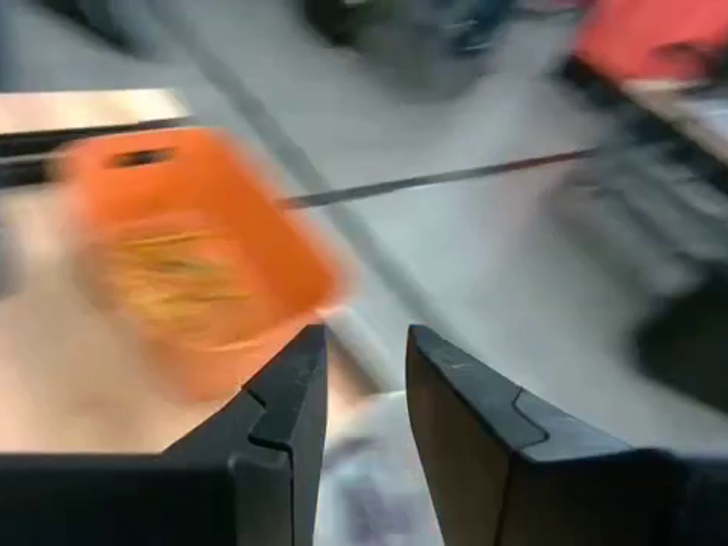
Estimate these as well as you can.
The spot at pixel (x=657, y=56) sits three hundred eighty-two centimetres from the camera.
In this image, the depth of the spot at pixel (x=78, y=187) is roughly forty-four centimetres.
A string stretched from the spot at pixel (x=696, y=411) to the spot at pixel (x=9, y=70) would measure three hundred twenty-eight centimetres.
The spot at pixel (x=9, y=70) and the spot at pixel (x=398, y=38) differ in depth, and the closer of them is the spot at pixel (x=9, y=70).
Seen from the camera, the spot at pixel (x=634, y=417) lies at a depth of two hundred four centimetres.
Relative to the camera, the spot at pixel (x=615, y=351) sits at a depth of two hundred thirty-one centimetres.
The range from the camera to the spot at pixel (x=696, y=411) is two hundred twenty-three centimetres.
